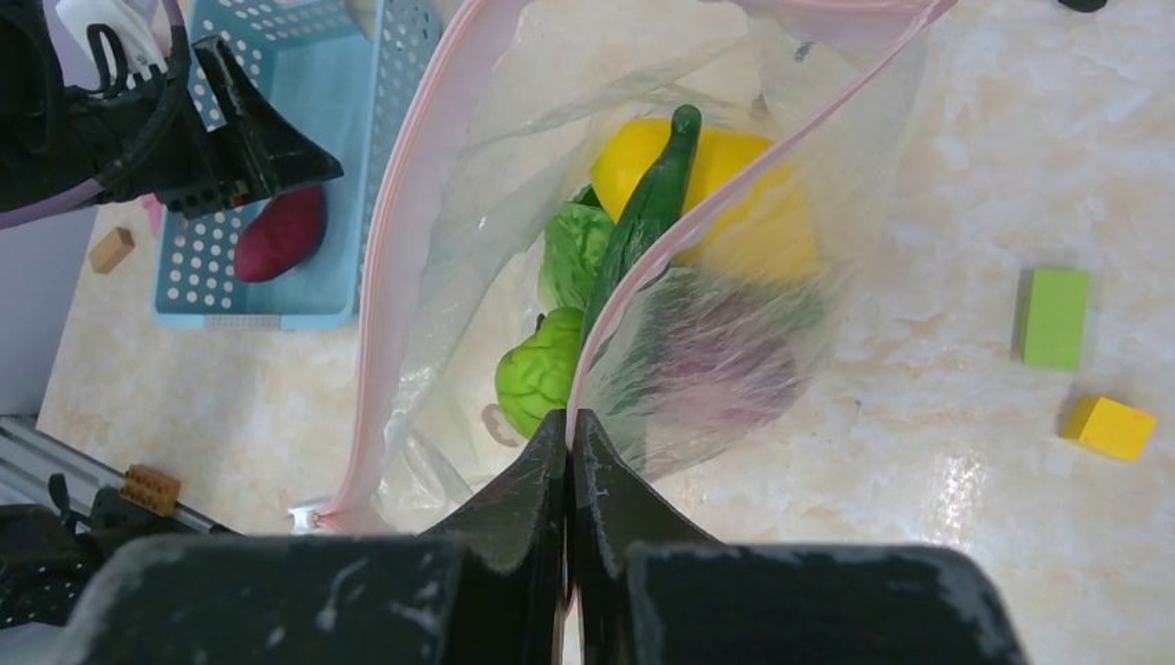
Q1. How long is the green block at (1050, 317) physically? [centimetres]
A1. 5.5 cm end to end.

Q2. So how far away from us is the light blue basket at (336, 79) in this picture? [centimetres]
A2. Close to 54.9 cm.

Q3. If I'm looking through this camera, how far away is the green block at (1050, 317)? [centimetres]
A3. 32.2 cm or so.

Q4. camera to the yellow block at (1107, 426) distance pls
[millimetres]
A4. It's roughly 301 mm from the lens.

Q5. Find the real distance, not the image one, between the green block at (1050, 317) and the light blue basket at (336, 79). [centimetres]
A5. The distance is about 58.1 cm.

